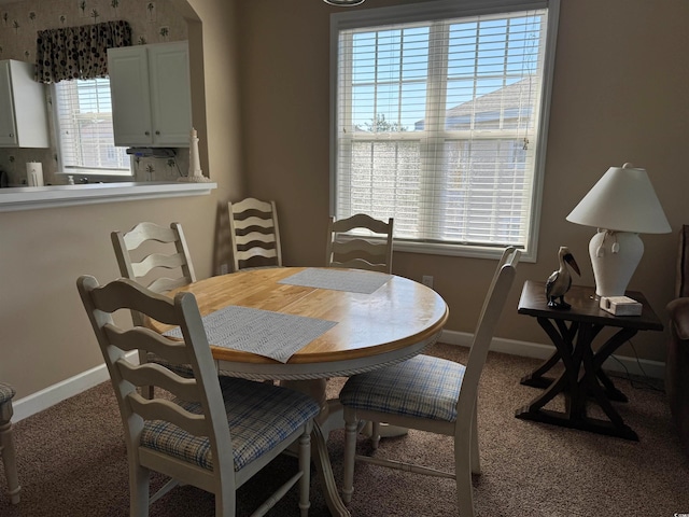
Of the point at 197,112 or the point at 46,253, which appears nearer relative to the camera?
the point at 46,253

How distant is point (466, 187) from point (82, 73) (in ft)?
13.3

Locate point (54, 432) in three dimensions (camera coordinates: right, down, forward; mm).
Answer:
(-1380, 827, 2227)

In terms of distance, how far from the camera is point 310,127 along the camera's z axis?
359 cm

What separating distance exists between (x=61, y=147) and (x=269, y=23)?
3.13 meters

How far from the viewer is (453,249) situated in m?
3.27

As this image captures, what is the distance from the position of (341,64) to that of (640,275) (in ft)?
7.99

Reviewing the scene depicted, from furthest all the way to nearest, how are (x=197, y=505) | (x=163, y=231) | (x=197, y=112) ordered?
(x=197, y=112)
(x=163, y=231)
(x=197, y=505)

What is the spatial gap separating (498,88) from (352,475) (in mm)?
2501

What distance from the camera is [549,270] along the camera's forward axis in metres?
3.07

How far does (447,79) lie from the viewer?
3.13 meters

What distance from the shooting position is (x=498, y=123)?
3.06 m

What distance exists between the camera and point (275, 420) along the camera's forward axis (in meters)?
1.42

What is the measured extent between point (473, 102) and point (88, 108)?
4127mm

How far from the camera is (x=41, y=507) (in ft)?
5.69

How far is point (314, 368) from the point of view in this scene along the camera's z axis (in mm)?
1334

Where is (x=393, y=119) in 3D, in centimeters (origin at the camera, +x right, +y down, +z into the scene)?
(35, -100, 335)

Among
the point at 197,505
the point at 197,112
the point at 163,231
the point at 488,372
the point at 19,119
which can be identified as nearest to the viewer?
the point at 197,505

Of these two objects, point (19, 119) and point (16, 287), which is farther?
point (19, 119)

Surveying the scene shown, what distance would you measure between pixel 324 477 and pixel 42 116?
5323mm

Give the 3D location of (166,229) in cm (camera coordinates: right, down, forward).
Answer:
(-87, -14, 228)

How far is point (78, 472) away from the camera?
194cm

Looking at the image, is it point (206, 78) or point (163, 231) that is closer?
point (163, 231)
